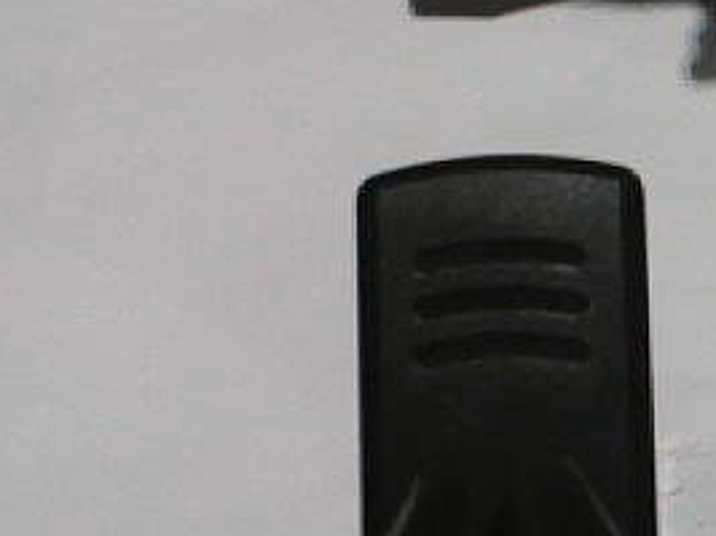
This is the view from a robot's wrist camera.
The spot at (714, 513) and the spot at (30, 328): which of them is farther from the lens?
spot at (30, 328)
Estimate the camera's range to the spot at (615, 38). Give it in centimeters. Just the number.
23.9
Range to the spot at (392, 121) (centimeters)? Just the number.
24.3
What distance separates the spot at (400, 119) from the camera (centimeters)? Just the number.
24.2
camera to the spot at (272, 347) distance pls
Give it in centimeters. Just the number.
22.9
